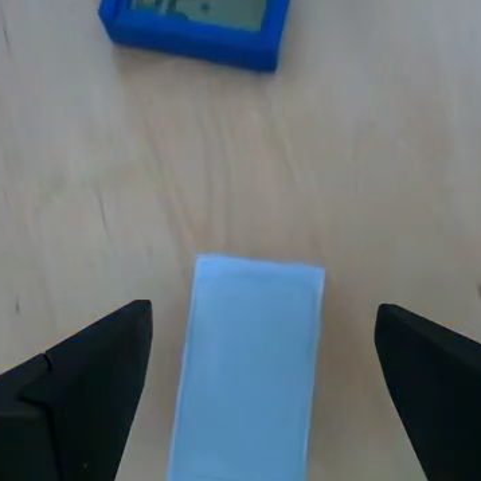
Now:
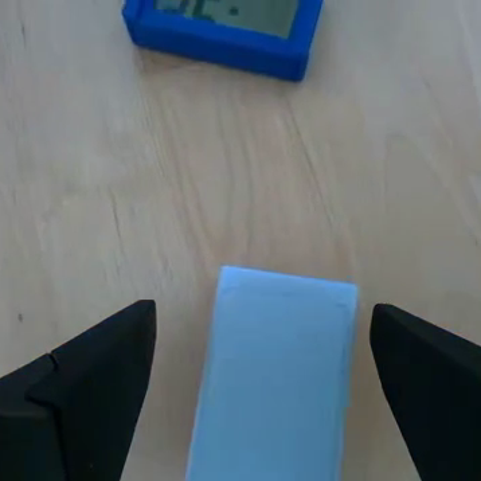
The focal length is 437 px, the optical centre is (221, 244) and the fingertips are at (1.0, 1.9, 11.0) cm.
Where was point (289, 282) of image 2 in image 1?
[261, 268]
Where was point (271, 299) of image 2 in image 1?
[243, 285]
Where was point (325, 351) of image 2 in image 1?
[294, 333]
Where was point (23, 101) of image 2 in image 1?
[9, 101]
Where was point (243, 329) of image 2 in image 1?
[219, 315]
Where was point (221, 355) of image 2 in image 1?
[199, 344]
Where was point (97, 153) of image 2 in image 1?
[82, 150]
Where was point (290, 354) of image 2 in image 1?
[263, 336]
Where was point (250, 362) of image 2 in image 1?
[226, 344]
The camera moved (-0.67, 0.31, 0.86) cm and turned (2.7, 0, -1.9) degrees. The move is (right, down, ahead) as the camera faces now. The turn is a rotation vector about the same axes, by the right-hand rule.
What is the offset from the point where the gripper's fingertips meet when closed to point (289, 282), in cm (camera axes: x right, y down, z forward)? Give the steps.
Match in image 1: (261, 268)
Lens distortion: small
Without the rotation = (261, 268) rotated by (-2.7, 0, 1.9) degrees = (260, 290)
Parallax in x = 260 - 289 = -29 px
Pixels from centre = 260 - 221 = 39 px
Depth = (focal length * move right - pixels from centre * move ahead) / parallax = (437 * (-0.67) - 39 * 0.86) / (-29) = (-292.79 - 33.54) / (-29) = -326.33 / (-29) = 11.3 cm
Right of the camera = (x - centre x) * depth / focal length = (289 - 221) * 11.3 / 437 = 1.8 cm
Down from the camera = (y - centre y) * depth / focal length = (282 - 244) * 11.3 / 437 = 1.0 cm
Offset = (right, down, depth) - fingertips = (1.8, 1.0, 11.3) - (1.0, 1.9, 11.0) = (0.8, -0.9, 0.3) cm
Would the fingertips close on that exact spot? maybe
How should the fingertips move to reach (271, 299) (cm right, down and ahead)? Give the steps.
Match in image 1: (243, 285)
Lens distortion: small
Without the rotation = (243, 285) rotated by (-2.7, 0, 1.9) degrees = (241, 307)
Parallax in x = 241 - 271 = -30 px
Pixels from centre = 241 - 221 = 20 px
Depth = (focal length * move right - pixels from centre * move ahead) / parallax = (437 * (-0.67) - 20 * 0.86) / (-30) = (-292.79 - 17.2) / (-30) = -309.99 / (-30) = 10.3 cm
Right of the camera = (x - centre x) * depth / focal length = (271 - 221) * 10.3 / 437 = 1.2 cm
Down from the camera = (y - centre y) * depth / focal length = (299 - 244) * 10.3 / 437 = 1.3 cm
Offset = (right, down, depth) - fingertips = (1.2, 1.3, 10.3) - (1.0, 1.9, 11.0) = (0.2, -0.6, -0.7) cm
Would the fingertips close on that exact spot? yes
